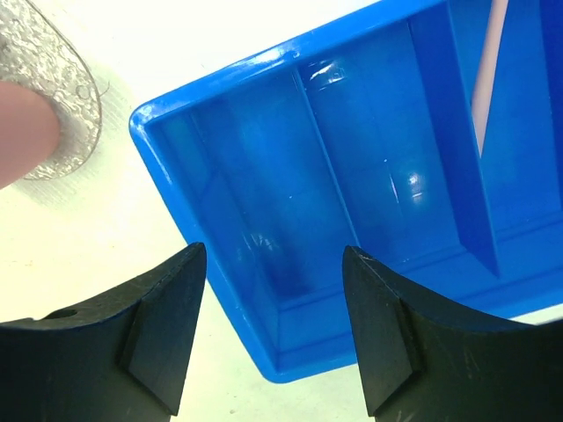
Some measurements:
The gap from the gripper tips to the blue divided bin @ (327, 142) is around 135 millimeters.
Taken left-right from the claw, the toothbrush @ (487, 66) is located 112 millimeters right.
